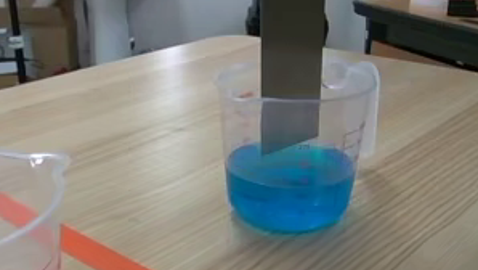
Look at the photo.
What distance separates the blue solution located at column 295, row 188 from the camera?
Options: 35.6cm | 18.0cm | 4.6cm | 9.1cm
35.6cm
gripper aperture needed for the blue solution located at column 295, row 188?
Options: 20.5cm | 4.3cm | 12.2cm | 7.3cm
7.3cm
